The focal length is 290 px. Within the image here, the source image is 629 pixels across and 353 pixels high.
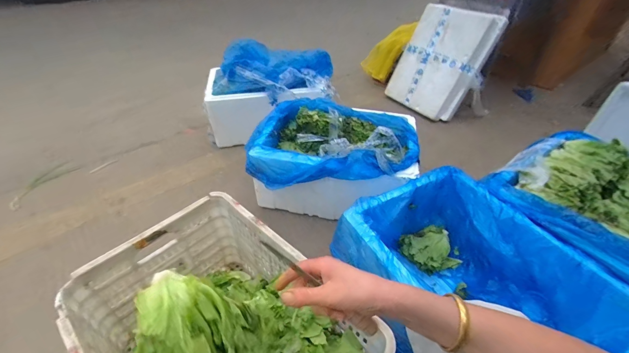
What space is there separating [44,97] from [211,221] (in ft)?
6.805

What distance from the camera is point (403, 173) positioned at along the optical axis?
1.006 metres

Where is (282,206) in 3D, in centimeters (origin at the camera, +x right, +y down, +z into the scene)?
(-13.5, 12.9, 123.3)

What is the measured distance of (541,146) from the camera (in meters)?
1.118

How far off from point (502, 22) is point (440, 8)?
45.1cm

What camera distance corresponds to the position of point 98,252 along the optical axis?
41.35 inches

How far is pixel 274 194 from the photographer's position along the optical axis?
3.969 ft

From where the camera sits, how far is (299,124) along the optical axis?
1254 millimetres

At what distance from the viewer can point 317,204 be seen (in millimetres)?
1164

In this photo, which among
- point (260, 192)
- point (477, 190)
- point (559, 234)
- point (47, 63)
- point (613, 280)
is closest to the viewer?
point (613, 280)

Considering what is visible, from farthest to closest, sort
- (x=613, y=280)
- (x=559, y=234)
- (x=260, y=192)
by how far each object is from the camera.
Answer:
1. (x=260, y=192)
2. (x=559, y=234)
3. (x=613, y=280)

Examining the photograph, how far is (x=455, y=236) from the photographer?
1.013m

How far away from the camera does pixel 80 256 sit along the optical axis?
40.89 inches

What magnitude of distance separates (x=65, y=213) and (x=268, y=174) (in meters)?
0.902

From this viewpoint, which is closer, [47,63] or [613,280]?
[613,280]

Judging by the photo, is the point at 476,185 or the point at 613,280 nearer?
the point at 613,280

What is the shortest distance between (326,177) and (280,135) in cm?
37.2

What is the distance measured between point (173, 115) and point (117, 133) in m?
0.373

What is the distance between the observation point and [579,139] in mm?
1097

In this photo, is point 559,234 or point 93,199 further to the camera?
point 93,199

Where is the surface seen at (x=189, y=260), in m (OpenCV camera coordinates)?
(-0.390, 0.261, 0.909)

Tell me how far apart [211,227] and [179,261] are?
0.143m

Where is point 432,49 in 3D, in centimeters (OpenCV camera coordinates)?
(74.9, -80.4, 185.1)
